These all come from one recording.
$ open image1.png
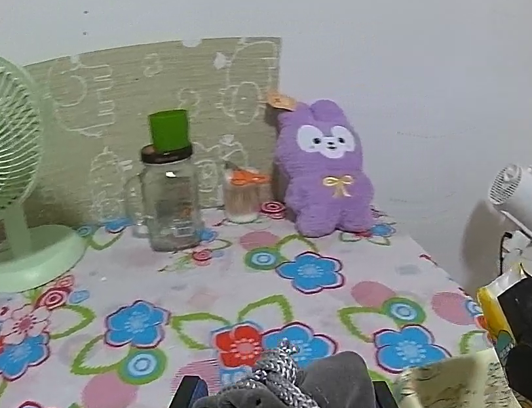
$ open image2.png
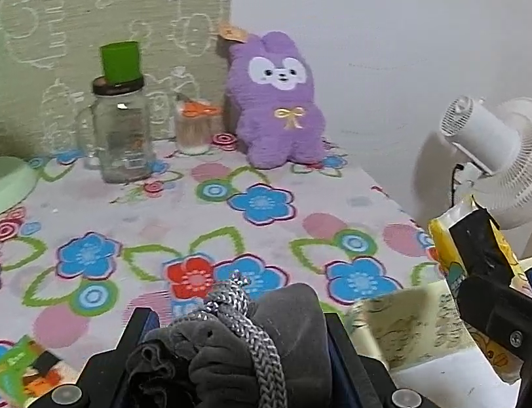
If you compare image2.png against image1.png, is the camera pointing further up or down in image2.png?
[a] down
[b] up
a
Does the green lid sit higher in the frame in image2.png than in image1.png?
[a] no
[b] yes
b
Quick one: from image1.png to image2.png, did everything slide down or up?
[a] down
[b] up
b
